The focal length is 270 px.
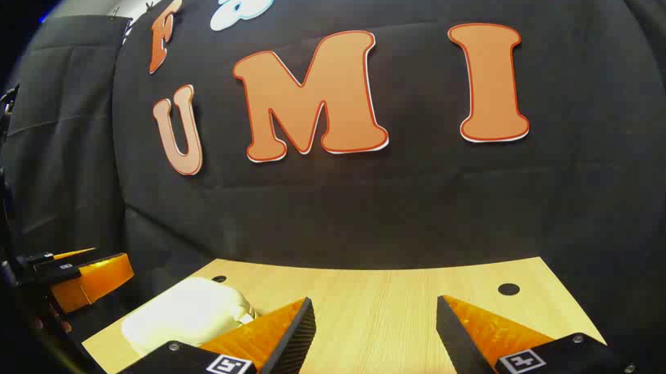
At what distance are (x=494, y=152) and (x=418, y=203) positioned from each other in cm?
22.5

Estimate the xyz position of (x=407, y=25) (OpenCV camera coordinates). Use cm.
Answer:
(14.5, -39.4, 44.7)

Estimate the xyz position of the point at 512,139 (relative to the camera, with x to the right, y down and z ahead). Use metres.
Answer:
(0.392, -0.121, 0.477)

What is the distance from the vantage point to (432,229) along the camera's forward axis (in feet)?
2.014

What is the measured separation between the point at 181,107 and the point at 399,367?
91.6 centimetres

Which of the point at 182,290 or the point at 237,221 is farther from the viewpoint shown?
the point at 237,221

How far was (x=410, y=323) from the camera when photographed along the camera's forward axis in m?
0.461

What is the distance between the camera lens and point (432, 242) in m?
0.629

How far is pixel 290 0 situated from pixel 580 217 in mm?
995

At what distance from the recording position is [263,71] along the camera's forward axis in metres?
0.562

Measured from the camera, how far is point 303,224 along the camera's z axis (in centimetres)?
71.4

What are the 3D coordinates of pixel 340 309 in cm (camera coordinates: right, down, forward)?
(1.0, 32.3, 55.3)

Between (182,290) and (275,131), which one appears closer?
(182,290)

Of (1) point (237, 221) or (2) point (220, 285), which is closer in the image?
(2) point (220, 285)

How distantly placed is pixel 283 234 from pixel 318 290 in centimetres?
20.9

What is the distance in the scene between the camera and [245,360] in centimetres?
7.8

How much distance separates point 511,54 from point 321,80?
43.3cm

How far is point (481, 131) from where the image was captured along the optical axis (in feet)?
1.614

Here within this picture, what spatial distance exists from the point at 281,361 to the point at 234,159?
0.672 meters

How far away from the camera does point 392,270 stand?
2.260 feet

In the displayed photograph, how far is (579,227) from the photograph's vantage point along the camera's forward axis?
1.562 feet
